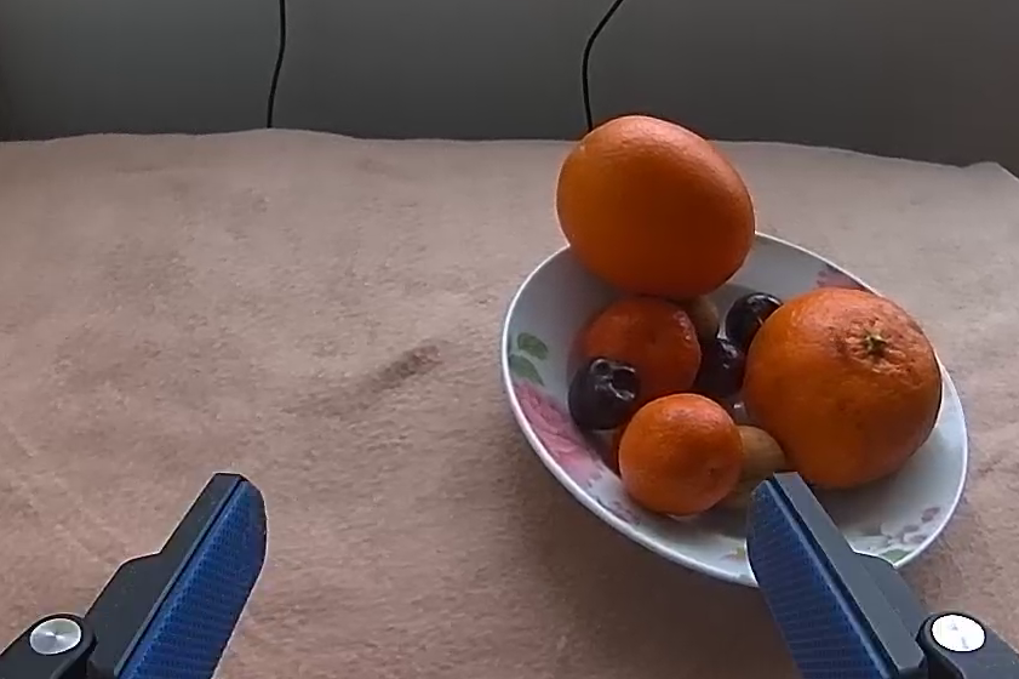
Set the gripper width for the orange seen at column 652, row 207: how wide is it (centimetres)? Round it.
About 8 cm.
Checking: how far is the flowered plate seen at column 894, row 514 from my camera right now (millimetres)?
About 219 mm.
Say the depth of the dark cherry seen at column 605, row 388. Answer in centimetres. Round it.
About 24 cm.
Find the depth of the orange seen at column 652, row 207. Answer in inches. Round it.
About 10 in.
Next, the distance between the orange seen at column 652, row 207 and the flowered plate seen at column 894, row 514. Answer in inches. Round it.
About 5 in.
